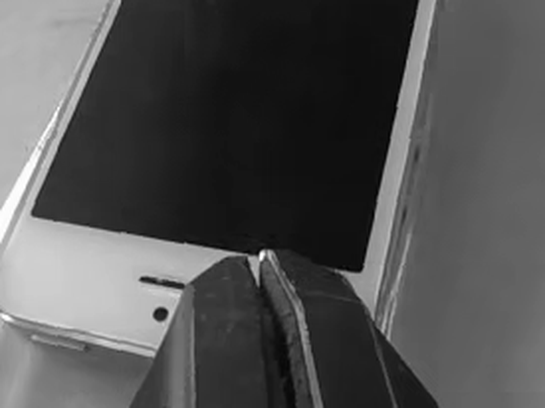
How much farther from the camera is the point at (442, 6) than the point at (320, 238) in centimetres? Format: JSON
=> {"result_cm": 2.2}
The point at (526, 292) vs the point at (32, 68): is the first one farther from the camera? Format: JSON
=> {"result": false}
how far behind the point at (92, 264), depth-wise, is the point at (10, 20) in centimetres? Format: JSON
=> {"result_cm": 4.8}
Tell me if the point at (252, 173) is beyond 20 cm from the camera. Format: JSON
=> {"result": false}
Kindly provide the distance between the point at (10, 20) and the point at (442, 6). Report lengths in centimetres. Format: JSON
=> {"result_cm": 8.9}
